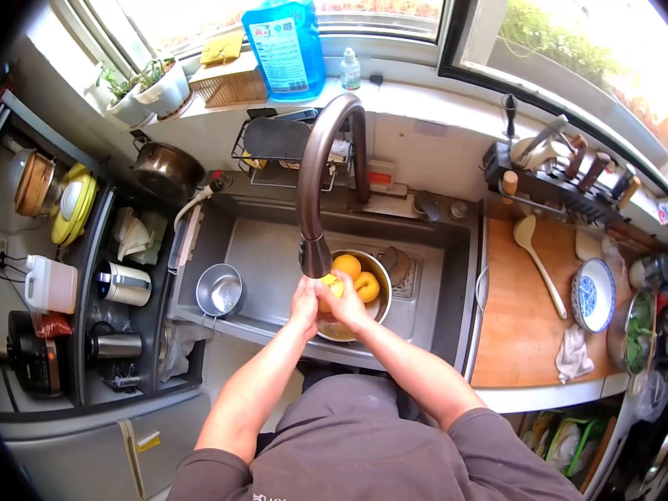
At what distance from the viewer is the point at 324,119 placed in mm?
249

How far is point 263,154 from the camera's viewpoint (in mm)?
442

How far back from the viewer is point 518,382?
44.1cm

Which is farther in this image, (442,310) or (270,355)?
(442,310)

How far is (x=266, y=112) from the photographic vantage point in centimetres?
43.7

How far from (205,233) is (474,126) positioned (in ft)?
2.467

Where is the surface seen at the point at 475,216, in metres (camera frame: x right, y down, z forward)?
(0.363, -0.091, 0.589)

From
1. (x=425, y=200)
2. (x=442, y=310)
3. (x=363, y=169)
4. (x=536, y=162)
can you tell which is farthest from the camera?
(x=442, y=310)

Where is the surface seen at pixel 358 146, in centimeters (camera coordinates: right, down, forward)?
(4.1, -18.1, 42.0)

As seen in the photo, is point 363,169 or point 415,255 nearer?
point 363,169

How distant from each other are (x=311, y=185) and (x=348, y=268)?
41.6cm

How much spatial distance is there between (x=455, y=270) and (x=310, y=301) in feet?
1.645

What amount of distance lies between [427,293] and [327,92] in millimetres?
613

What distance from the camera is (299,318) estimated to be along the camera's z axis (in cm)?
44.7

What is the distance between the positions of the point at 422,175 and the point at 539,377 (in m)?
0.596

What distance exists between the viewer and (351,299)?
46.9 centimetres

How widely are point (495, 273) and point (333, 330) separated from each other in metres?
0.402

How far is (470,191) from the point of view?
566 millimetres

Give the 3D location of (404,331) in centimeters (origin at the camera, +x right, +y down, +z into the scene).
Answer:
(21.4, 24.6, 73.3)

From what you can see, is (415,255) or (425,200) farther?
(415,255)

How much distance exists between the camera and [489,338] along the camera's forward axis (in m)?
0.483

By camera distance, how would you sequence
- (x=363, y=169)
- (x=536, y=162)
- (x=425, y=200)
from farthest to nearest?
1. (x=425, y=200)
2. (x=363, y=169)
3. (x=536, y=162)

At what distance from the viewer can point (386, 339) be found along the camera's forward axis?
15.57 inches
